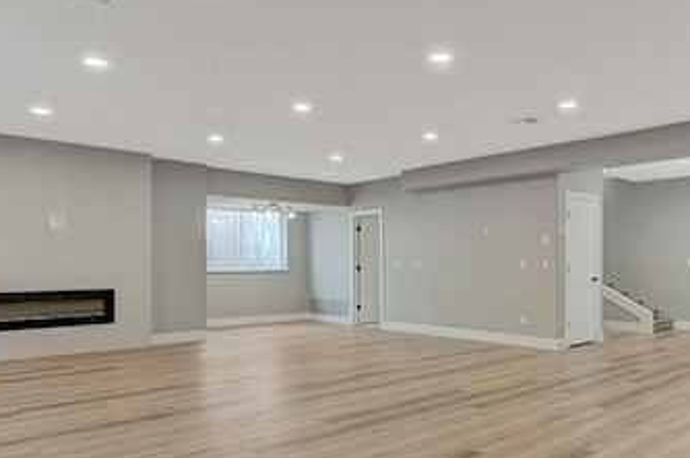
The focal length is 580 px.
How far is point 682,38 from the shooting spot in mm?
3737

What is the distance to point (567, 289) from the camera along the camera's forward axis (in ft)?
26.1

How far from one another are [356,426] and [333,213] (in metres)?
8.13

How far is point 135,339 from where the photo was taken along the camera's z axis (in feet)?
27.2

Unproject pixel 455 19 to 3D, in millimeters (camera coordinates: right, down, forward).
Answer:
(697, -1286, 3618)

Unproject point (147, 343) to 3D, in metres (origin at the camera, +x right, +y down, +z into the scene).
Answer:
(-2.73, 1.63, 8.41)

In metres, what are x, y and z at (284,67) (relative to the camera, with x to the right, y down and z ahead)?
(-0.44, -1.23, 4.61)

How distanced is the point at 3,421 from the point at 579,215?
290 inches

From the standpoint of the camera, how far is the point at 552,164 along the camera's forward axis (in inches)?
293

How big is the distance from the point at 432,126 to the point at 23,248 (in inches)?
204

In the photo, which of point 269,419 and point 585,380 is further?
point 585,380

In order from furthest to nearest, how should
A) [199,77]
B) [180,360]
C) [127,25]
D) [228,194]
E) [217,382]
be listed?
[228,194] > [180,360] > [217,382] > [199,77] > [127,25]

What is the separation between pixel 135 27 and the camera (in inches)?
156

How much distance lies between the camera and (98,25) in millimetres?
3945

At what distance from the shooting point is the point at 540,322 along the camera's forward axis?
7.92 m

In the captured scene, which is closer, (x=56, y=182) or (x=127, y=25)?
(x=127, y=25)

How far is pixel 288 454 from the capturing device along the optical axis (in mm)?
3578

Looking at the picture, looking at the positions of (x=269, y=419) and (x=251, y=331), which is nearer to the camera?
(x=269, y=419)

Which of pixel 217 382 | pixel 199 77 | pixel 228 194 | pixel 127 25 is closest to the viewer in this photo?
pixel 127 25

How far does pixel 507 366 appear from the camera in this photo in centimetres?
647

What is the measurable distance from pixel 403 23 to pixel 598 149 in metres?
4.23

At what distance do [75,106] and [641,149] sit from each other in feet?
19.8

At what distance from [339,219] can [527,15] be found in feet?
28.2
